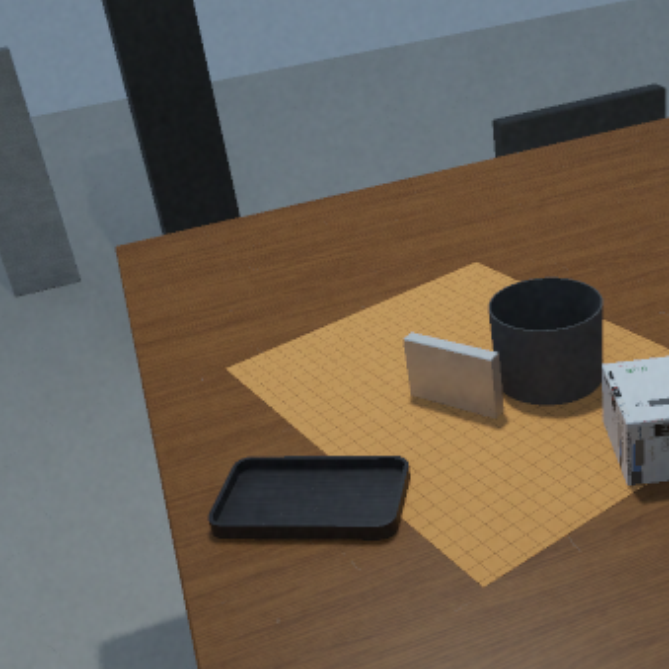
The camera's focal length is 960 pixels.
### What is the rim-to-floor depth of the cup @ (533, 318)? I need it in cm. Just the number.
5.9

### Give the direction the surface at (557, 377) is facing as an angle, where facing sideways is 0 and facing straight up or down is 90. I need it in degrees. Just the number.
1

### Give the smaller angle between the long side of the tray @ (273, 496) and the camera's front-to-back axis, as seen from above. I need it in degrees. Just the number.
73

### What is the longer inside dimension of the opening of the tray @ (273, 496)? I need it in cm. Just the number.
12.5

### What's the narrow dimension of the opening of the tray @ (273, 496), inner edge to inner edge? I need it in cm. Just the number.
7.0

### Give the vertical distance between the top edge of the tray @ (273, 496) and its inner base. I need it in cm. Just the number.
0.9

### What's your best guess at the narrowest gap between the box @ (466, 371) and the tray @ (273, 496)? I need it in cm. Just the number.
8.3

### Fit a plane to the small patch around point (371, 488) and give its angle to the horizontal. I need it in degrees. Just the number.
0

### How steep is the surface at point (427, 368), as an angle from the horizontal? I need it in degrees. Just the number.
90

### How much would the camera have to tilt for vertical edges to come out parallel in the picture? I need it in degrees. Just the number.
28

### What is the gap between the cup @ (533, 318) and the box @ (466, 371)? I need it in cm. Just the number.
1.7

